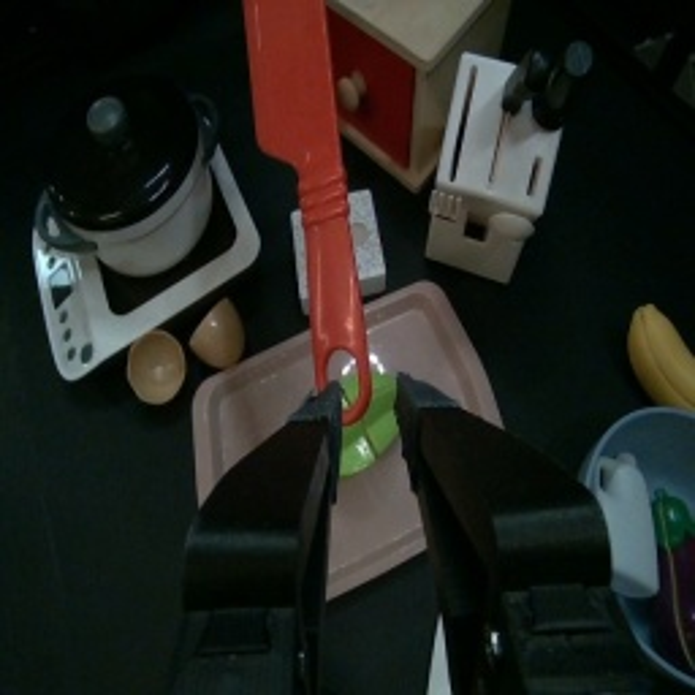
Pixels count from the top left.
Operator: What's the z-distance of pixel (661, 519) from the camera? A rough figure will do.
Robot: 27 cm
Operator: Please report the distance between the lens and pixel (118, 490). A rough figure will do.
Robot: 32 cm
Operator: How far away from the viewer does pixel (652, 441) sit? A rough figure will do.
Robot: 28 cm
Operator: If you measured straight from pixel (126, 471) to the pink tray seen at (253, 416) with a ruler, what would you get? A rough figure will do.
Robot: 10 cm
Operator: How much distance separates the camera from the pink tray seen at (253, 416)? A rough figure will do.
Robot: 33 cm
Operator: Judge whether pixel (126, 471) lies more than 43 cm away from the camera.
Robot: no
